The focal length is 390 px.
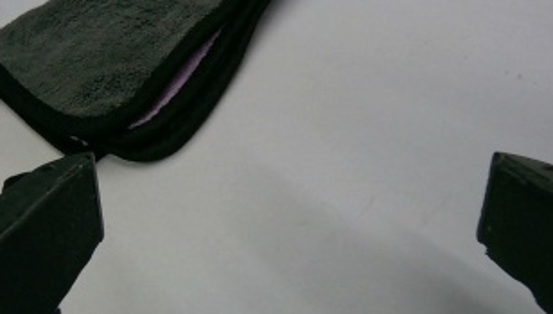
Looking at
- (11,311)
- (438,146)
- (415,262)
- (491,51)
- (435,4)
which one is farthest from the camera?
(435,4)

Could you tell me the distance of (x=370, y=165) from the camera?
0.152 meters

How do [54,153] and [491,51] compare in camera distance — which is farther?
[54,153]

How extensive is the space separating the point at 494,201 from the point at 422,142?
68 millimetres

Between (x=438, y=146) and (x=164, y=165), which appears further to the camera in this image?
(x=164, y=165)

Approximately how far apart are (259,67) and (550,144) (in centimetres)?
12.6

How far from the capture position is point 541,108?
149mm

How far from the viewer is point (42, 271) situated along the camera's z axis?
66 mm

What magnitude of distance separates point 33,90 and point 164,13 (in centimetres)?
8.0

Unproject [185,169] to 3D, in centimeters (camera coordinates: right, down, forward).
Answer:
(-4.0, 0.5, 17.1)

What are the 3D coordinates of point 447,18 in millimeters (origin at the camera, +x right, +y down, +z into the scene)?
(82, -66, 189)

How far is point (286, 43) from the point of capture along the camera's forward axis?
0.205m

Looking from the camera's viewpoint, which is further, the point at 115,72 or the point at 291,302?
the point at 115,72

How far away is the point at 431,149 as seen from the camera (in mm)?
150

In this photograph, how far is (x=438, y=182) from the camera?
14.2cm

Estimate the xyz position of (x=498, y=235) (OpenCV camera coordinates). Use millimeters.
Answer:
(48, 17, 88)

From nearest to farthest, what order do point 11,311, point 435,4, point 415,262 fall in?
1. point 11,311
2. point 415,262
3. point 435,4

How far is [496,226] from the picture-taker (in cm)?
8.8

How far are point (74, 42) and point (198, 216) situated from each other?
0.464ft

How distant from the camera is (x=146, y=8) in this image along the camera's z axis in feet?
0.718

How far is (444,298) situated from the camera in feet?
0.394

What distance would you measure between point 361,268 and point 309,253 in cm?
1.8

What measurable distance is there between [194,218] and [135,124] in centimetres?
5.4
